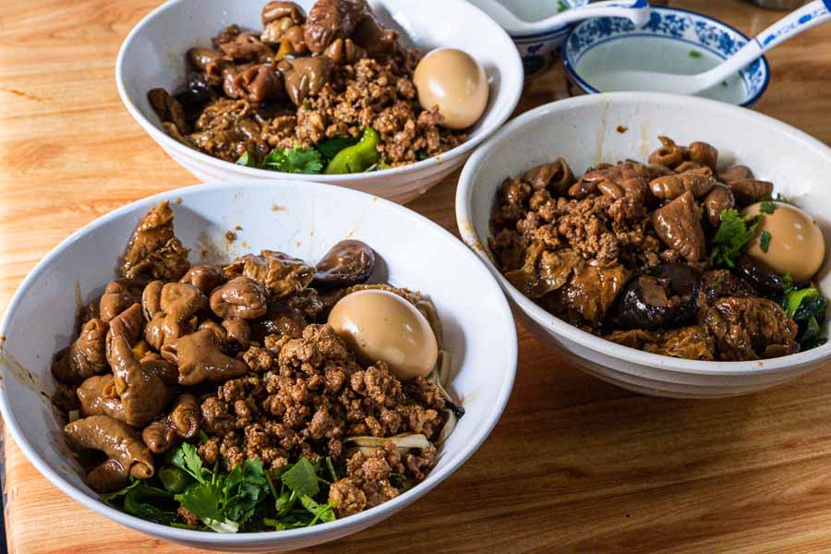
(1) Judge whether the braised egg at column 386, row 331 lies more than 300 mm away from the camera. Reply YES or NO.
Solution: YES.
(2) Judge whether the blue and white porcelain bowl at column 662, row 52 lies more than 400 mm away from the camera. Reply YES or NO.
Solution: YES.
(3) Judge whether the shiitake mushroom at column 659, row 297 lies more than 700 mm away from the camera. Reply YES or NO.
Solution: NO.
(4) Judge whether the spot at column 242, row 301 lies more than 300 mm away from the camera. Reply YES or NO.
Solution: YES.
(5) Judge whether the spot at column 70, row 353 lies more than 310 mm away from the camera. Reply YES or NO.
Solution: YES.
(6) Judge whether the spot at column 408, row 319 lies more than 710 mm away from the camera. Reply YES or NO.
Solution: NO.
